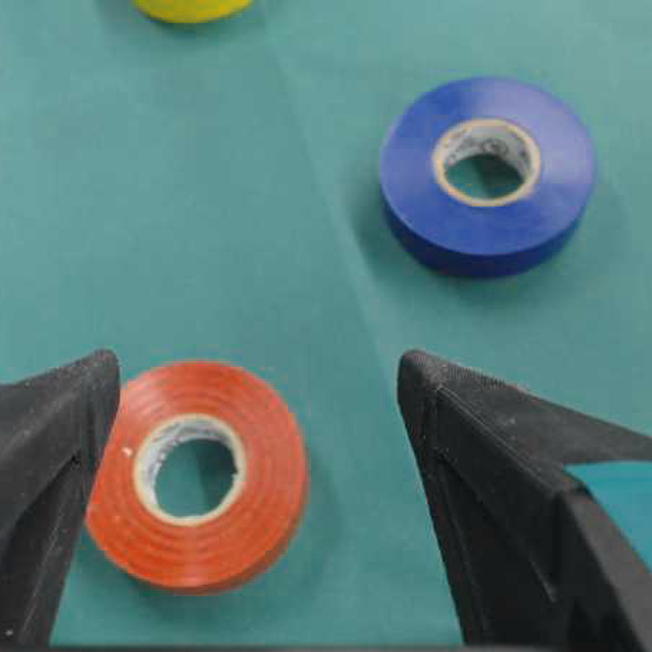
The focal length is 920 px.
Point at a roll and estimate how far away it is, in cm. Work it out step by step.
Position in the image: (215, 538)
Edge pixels: (171, 589), (238, 366)
Size in the image = √((238 - 171)² + (589 - 366)²) = 233 px
Physical size ≈ 7.5 cm
Distance from the camera = focal length · physical size / size in the image = 920 · 7.5 / 233 = 29.6 cm
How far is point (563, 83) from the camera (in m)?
0.362
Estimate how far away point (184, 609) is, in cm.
29.7
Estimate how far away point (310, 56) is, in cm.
38.4
